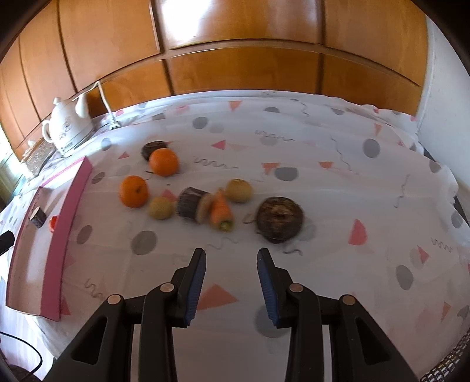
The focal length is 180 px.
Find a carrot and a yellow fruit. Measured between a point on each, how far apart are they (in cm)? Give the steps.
Carrot: at (221, 214), depth ≈ 16.6 cm
Yellow fruit: at (160, 208), depth ≈ 17.9 cm
Gap in the image plane ≈ 6.4 cm
Depth gap = 17.9 - 16.6 = 1.3 cm
Straight-line distance = √(gap in the image plane² + depth gap²) = √(6.4² + 1.3²) = 6.5 cm
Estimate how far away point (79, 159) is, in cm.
25.8
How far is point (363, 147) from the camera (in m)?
0.21
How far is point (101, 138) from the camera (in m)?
0.31
